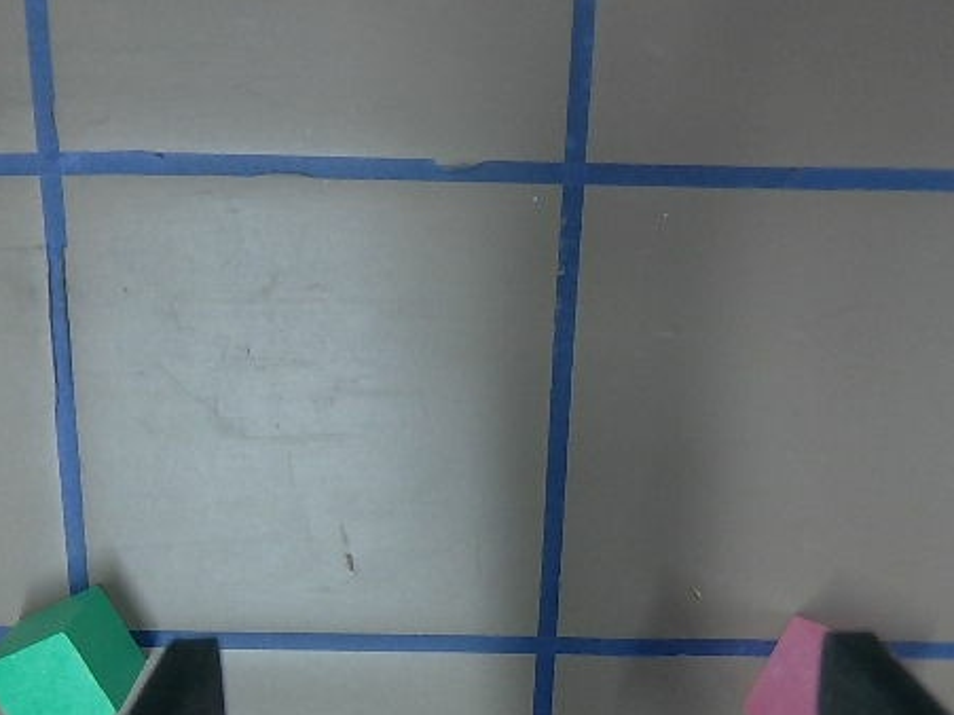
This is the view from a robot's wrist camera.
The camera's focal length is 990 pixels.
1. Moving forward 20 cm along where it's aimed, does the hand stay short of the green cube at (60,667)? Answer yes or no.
yes
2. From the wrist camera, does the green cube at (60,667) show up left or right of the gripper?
left
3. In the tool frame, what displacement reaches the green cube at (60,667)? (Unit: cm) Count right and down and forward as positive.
-19.7, +13.8, +27.1
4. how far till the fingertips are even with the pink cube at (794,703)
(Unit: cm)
29.9
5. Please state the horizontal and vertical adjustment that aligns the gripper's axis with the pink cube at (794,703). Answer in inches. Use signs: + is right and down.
+5.9, +6.6
